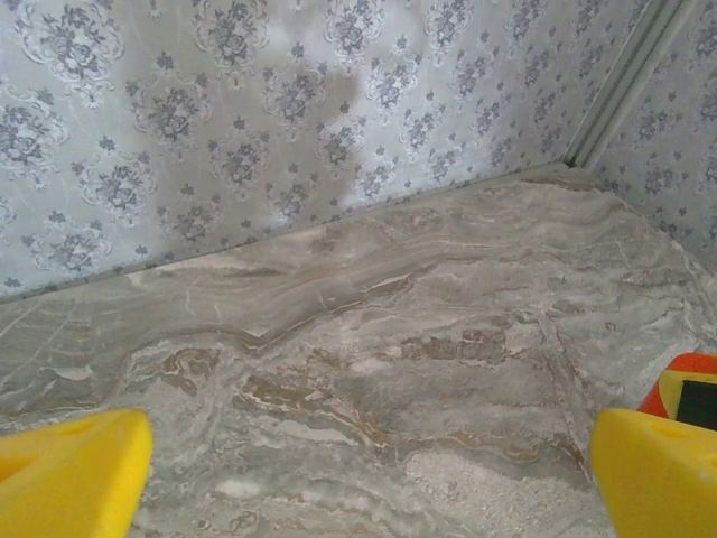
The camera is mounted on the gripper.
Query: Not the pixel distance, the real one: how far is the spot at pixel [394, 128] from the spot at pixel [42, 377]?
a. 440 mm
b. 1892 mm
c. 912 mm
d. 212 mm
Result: a. 440 mm
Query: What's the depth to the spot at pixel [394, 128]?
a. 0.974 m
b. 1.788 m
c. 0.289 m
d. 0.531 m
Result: d. 0.531 m
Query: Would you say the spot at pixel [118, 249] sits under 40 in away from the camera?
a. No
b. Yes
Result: b. Yes
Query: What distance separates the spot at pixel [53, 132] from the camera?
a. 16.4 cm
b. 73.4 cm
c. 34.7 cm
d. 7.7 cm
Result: c. 34.7 cm
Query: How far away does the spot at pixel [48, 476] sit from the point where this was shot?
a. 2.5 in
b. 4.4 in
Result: a. 2.5 in
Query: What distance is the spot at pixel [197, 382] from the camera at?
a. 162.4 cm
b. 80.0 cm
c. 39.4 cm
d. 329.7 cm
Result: c. 39.4 cm
